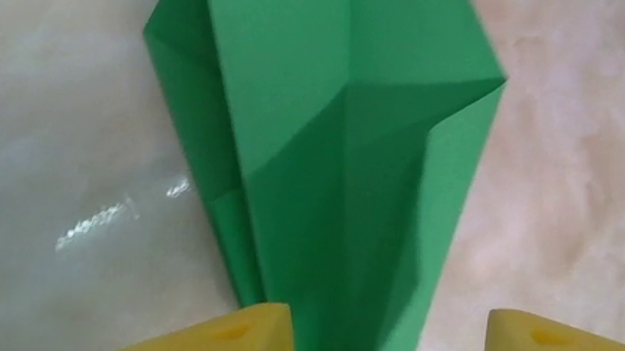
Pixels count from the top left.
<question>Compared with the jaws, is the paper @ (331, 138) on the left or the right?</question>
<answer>left</answer>
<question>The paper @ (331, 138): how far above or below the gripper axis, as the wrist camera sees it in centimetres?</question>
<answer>up by 0.2</answer>
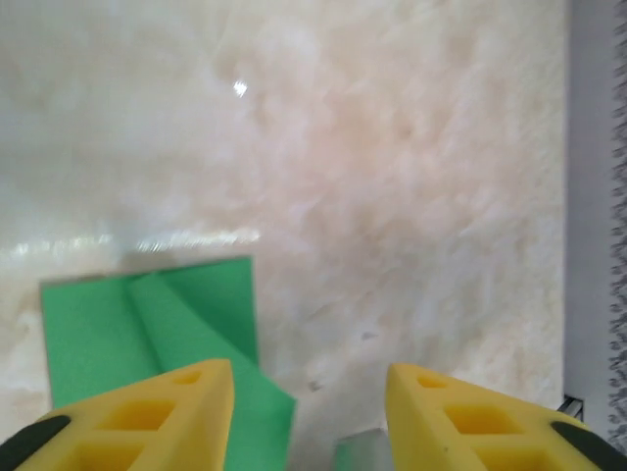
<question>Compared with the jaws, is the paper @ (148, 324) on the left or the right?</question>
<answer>left</answer>
